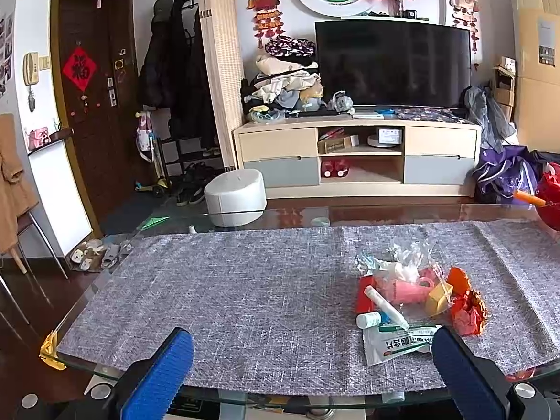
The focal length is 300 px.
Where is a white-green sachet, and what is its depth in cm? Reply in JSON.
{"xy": [397, 342], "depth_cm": 35.0}
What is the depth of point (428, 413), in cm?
42.7
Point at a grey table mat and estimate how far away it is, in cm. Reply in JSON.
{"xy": [238, 302], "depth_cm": 46.0}
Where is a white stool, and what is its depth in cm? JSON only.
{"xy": [234, 198], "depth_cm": 135.9}
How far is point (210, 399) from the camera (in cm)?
31.4
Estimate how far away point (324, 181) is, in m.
1.769
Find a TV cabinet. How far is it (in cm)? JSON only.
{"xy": [357, 153], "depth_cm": 167.1}
